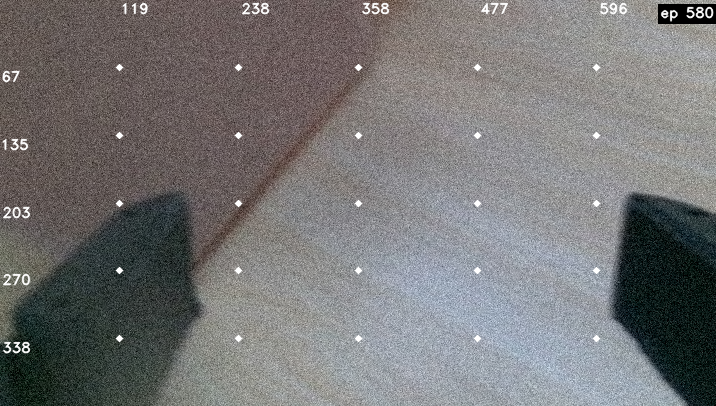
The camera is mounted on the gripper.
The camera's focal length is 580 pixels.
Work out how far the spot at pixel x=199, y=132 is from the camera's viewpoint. About 0.193 m.
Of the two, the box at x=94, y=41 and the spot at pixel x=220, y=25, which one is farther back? The spot at pixel x=220, y=25.
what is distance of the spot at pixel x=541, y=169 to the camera About 0.204 m.
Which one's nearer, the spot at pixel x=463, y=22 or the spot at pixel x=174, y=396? The spot at pixel x=174, y=396.
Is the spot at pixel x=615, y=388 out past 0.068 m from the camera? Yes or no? Yes.
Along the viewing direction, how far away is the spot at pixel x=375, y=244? About 0.206 m.
